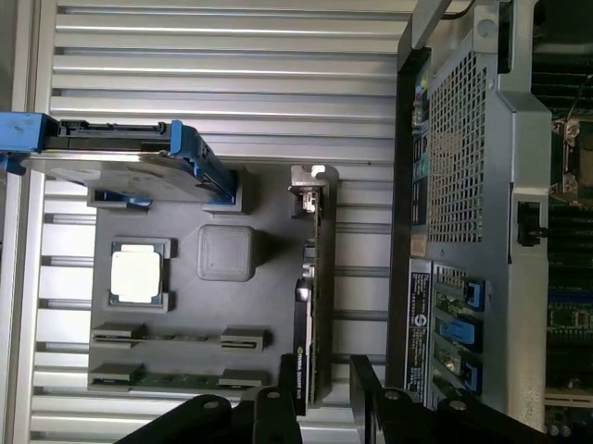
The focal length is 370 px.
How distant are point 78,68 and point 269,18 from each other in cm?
18.6

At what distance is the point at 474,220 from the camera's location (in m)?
0.194

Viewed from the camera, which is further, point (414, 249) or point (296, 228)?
point (296, 228)

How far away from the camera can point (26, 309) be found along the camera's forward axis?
0.329 meters

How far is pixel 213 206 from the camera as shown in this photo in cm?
28.9

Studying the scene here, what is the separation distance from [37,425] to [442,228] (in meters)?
0.388

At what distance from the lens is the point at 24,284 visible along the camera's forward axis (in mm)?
330

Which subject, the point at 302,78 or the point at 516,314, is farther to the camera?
the point at 302,78

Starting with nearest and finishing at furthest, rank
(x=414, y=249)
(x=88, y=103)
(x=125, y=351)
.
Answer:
1. (x=414, y=249)
2. (x=125, y=351)
3. (x=88, y=103)

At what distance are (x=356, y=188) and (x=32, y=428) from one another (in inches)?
14.41

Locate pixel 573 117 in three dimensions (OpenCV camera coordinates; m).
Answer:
(0.238, -0.094, 0.310)

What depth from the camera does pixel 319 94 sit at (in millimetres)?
332

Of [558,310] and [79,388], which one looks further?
[79,388]

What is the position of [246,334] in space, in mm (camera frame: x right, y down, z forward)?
(-41, 90, 304)

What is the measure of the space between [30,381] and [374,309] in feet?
1.044

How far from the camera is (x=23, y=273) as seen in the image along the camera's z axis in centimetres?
33.3

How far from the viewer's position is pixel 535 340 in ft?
0.517

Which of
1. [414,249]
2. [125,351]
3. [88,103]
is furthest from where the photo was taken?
[88,103]

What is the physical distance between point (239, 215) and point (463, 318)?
199 mm

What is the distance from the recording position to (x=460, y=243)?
21.2 centimetres

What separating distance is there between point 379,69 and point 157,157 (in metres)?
0.234

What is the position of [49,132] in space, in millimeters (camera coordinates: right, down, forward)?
(-122, -47, 179)

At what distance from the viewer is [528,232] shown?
0.160 metres
